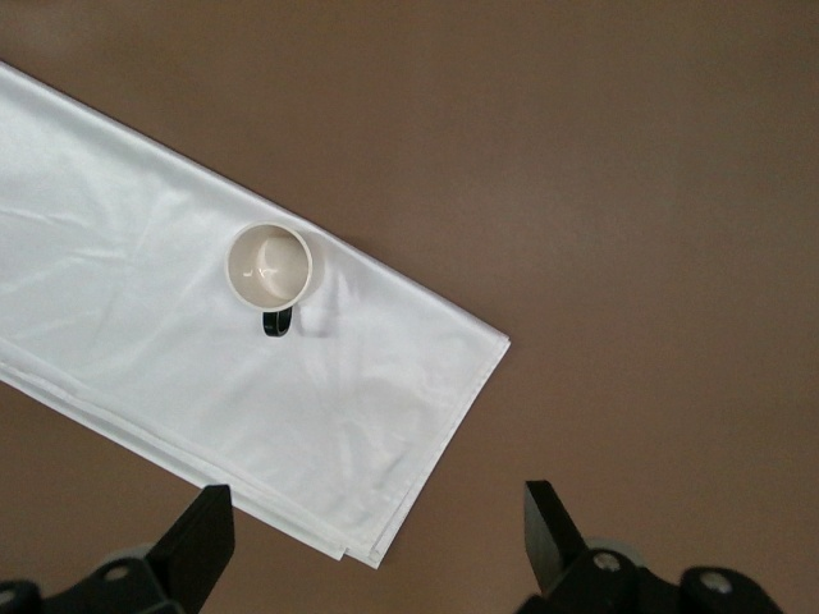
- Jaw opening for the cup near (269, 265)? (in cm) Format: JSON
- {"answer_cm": 9.9}
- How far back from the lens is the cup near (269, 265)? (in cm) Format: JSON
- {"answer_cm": 59.8}
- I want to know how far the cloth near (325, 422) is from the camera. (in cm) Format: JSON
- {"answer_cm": 61.0}
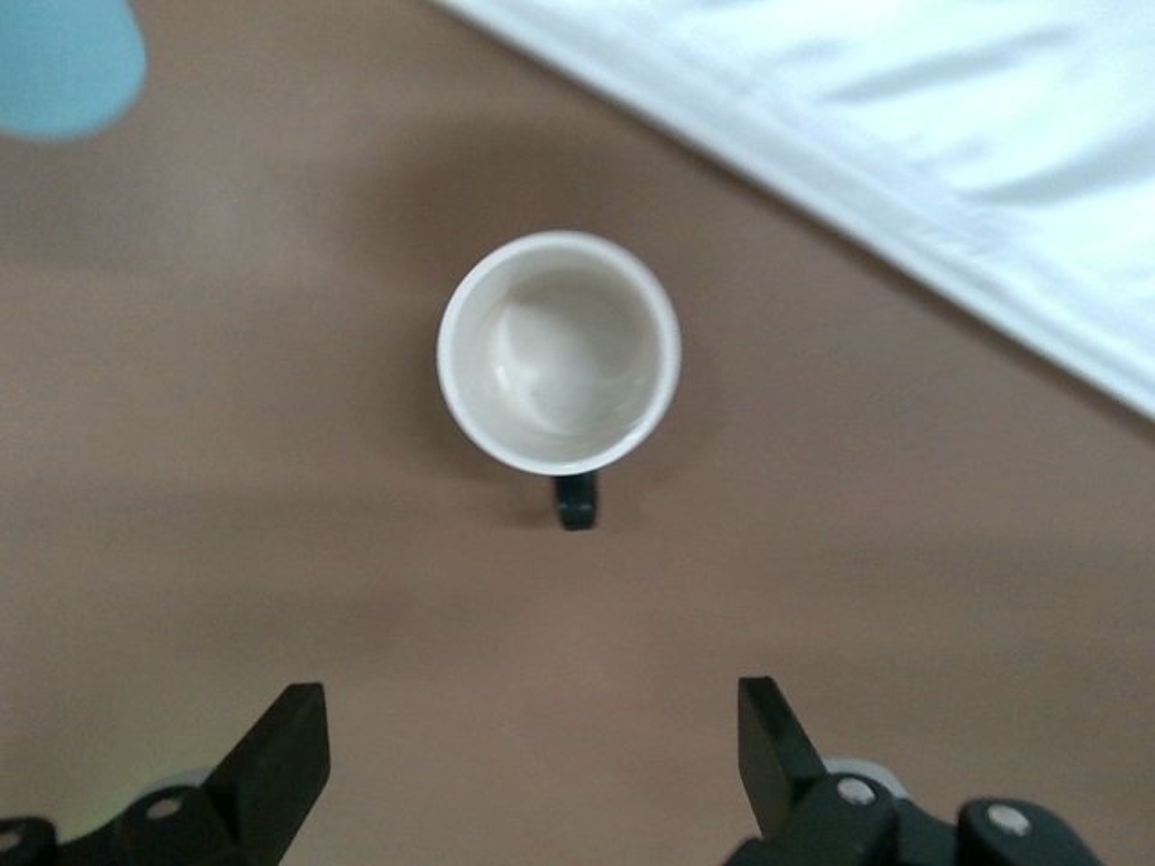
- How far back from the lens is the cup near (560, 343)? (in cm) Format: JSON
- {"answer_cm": 32.6}
